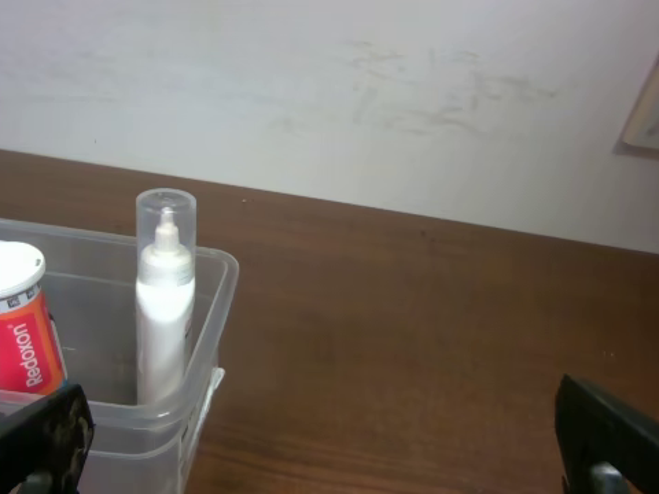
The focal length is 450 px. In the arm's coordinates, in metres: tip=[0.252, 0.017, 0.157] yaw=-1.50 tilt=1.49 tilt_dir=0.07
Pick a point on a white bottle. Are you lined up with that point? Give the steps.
White bottle: pixel (166, 283)
Going straight down, the gripper lands: below the picture
Error right in the picture ~ -0.066 m
Error up in the picture ~ 0.129 m
Picture right, in the arm's axes = (cos(yaw), sin(yaw)) = (cos(-1.50), sin(-1.50)) = (0.071, -0.997)
Picture up, in the arm's axes = (-sin(yaw), cos(yaw)) = (0.997, 0.071)
Move = error right * picture right + error up * picture up = -0.066 * (0.071, -0.997) + 0.129 * (0.997, 0.071) = (0.124, 0.075) m
New position = tip + move = (0.252, 0.017) + (0.124, 0.075) = (0.376, 0.092) m
Length of the move = sqrt(0.124**2 + 0.075**2) = 0.145 m
Lined up (within 0.02 m)? 0.145 >= 0.02, so no
